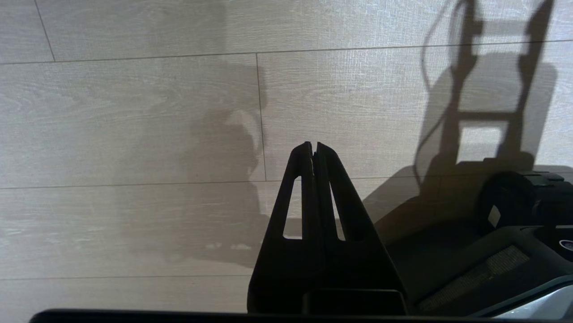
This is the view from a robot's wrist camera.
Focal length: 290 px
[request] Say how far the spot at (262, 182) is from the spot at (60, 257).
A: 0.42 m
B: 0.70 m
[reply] A: 0.42 m
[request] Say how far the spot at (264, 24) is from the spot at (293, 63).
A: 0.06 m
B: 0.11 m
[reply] A: 0.06 m
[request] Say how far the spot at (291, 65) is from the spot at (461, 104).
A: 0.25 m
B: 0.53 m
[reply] A: 0.25 m
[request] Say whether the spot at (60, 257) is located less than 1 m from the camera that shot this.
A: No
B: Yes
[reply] B: Yes
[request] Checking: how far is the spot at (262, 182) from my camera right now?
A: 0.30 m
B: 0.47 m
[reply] B: 0.47 m
